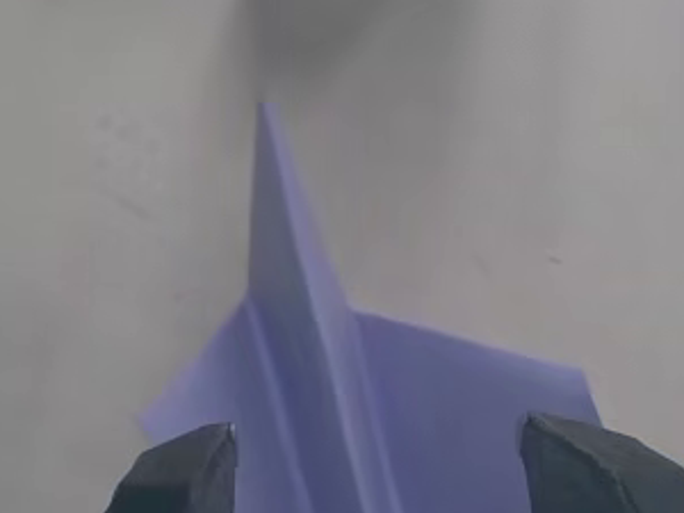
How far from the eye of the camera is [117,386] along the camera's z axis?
15.0 cm

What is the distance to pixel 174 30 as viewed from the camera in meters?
0.218

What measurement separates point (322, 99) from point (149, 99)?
1.54 inches

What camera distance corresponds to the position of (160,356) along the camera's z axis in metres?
0.155

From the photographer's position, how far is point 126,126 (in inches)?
7.74

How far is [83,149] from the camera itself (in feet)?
0.625

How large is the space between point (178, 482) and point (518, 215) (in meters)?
0.131

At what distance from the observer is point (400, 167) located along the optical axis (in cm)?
19.8

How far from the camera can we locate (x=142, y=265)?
0.171m

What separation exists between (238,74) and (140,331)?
77mm

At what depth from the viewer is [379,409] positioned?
5.13 inches

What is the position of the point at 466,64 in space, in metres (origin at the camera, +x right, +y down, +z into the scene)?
(0.030, -0.046, 0.224)

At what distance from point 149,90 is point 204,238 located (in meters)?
0.046

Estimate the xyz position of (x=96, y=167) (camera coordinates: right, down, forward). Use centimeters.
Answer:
(-5.1, -1.8, 18.7)

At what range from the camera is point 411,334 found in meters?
0.159

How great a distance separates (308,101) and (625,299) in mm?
83

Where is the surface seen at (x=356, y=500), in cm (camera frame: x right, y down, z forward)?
(0.2, 3.1, 11.2)

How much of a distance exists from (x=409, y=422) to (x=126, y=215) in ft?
0.263
